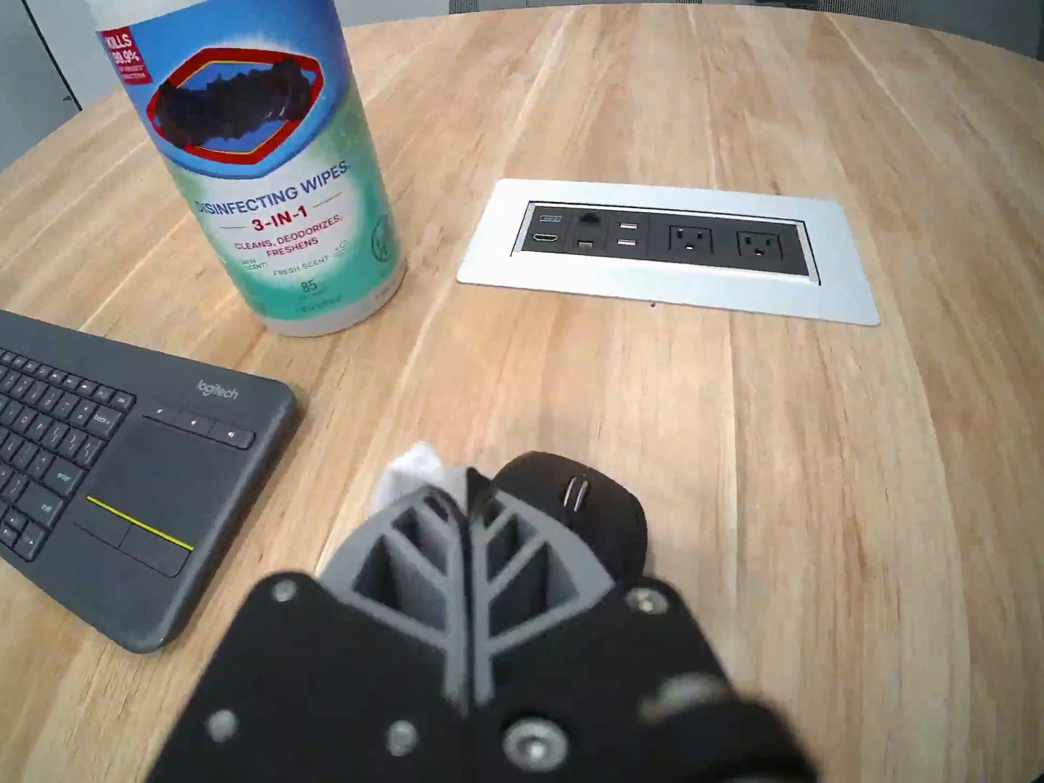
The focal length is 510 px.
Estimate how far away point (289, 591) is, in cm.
7.4
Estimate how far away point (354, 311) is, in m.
0.304
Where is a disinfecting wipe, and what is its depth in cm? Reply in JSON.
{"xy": [212, 6], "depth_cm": 17.8}
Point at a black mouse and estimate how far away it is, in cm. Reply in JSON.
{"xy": [571, 492], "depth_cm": 19.1}
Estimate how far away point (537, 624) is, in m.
0.067
